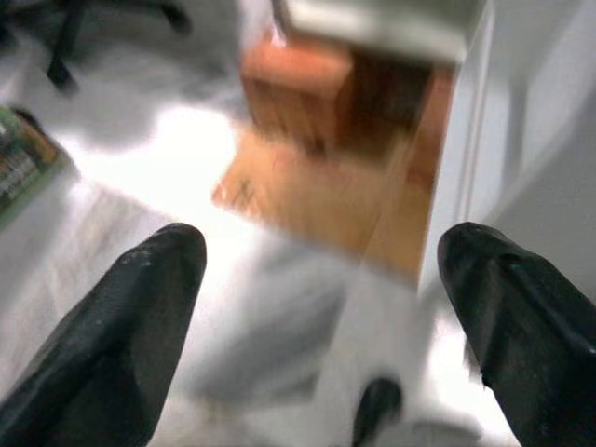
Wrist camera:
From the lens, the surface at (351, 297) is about 0.729 m away.
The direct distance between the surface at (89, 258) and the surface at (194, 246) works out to 0.848 m.
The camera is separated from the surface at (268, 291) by 0.750 m.
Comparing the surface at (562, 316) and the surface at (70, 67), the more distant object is the surface at (70, 67).
